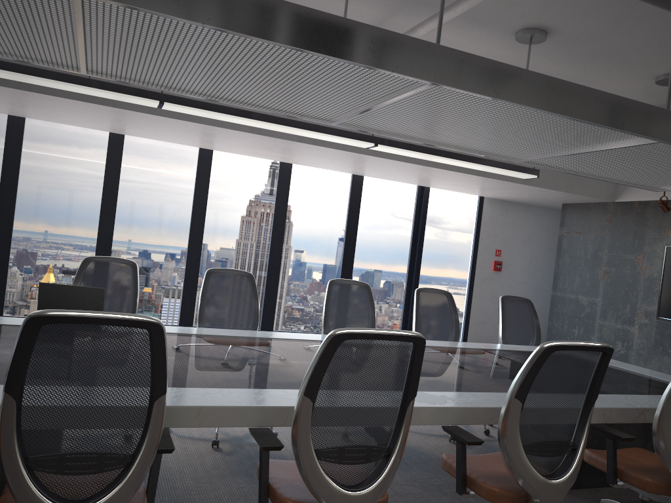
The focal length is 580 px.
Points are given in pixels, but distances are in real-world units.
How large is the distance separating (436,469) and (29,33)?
3.57 meters

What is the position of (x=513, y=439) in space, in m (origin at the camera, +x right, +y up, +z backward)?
(0.76, -0.80, -2.47)

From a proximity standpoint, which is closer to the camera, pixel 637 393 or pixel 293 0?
pixel 637 393

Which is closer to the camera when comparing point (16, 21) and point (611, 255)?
point (16, 21)

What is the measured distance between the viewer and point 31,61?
11.1ft

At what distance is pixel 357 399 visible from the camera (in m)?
2.23

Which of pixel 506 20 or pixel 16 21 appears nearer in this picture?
pixel 16 21

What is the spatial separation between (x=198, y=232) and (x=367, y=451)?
618 cm

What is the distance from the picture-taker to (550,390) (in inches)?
101

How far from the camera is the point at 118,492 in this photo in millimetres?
1834

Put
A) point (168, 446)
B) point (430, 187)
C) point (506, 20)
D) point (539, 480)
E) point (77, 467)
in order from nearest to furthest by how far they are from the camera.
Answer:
point (77, 467) < point (168, 446) < point (539, 480) < point (506, 20) < point (430, 187)

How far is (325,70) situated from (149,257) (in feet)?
18.0

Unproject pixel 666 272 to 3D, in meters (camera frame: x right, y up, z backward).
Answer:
(4.11, -0.26, -7.22)

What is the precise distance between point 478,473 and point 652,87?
466cm

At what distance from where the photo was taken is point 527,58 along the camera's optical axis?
15.5 ft

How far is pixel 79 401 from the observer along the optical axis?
73.0 inches

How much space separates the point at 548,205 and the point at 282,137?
207 inches

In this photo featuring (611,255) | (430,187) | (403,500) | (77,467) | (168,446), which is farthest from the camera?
(430,187)

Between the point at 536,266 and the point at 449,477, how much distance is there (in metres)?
6.91

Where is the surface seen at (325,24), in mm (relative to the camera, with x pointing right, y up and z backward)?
(-43, 1031, -2639)

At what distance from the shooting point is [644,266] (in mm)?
7662

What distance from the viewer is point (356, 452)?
218cm

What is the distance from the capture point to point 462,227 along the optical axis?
31.2 feet
